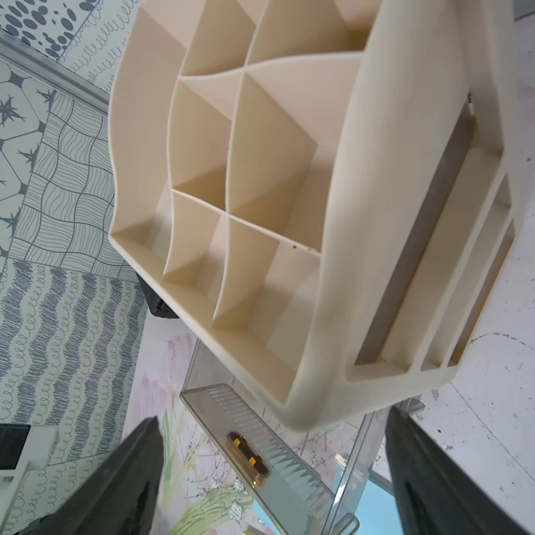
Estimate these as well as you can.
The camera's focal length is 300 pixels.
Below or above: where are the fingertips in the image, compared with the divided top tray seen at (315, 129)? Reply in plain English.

In the image, the fingertips are below the divided top tray seen at (315, 129).

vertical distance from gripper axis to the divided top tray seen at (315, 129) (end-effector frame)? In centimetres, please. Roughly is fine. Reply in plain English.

Estimate: 8 cm up.

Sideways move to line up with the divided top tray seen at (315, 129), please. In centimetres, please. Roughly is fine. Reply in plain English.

2 cm to the right, approximately.

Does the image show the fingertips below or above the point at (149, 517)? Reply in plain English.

In the image, the fingertips are above the point at (149, 517).

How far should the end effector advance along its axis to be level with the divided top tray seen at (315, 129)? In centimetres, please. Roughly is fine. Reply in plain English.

The divided top tray seen at (315, 129): 7 cm.

